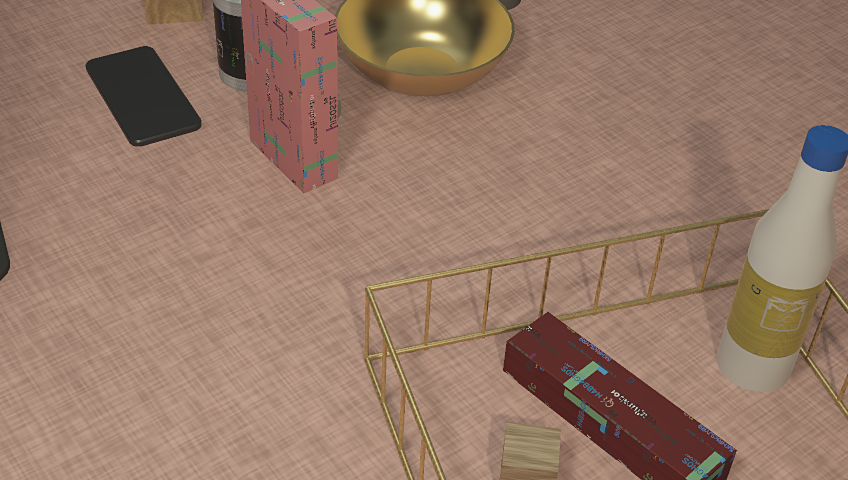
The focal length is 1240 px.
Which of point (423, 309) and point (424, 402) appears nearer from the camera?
point (424, 402)

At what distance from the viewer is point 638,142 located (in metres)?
1.207

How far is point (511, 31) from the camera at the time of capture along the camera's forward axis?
1.238m

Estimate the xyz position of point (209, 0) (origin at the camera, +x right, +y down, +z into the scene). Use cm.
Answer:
(-23.6, -26.3, 136.1)

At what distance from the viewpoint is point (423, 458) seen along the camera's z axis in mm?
849

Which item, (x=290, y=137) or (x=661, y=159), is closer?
(x=290, y=137)

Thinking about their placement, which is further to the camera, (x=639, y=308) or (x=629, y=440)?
(x=639, y=308)

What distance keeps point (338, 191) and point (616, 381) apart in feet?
1.107

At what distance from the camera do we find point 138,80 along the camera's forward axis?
1.233 m

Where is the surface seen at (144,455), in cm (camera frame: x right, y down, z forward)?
(-20.5, 15.8, 90.9)

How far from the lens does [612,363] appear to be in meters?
0.946

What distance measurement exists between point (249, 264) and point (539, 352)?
27.0 centimetres

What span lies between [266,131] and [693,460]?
0.498m

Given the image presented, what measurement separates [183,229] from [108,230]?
0.065m

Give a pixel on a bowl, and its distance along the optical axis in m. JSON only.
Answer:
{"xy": [424, 42], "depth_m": 1.309}

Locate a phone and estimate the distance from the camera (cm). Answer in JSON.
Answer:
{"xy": [143, 96], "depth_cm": 121.5}

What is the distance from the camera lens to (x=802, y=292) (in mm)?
904

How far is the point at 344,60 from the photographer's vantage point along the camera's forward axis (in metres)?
1.288

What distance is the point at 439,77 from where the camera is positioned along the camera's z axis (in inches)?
46.36
